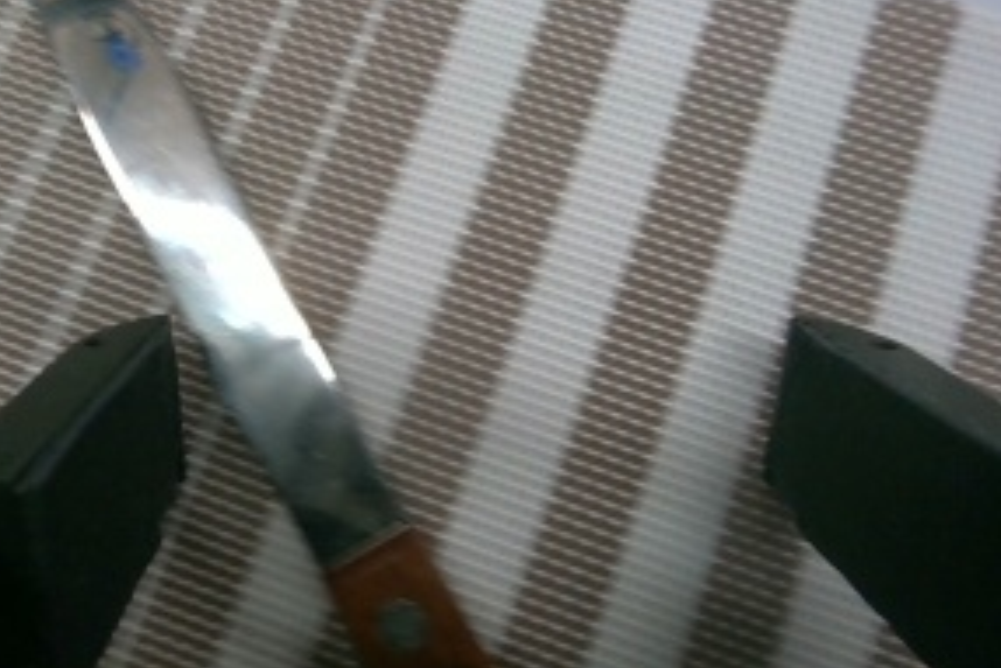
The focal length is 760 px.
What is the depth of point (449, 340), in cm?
10.4
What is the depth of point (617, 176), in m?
0.11
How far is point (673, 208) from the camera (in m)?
0.11
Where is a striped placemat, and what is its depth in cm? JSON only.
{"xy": [610, 134], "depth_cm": 10.8}
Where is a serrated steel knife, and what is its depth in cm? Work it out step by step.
Pixel: (425, 659)
Edge pixels: (208, 347), (291, 302)
Size in the image = √((291 - 208)² + (347 - 302)²) = 94 px
True size ≈ 1.3 cm
Distance = focal length × true size / size in the image = 760 × 1.3 / 94 = 10.5 cm
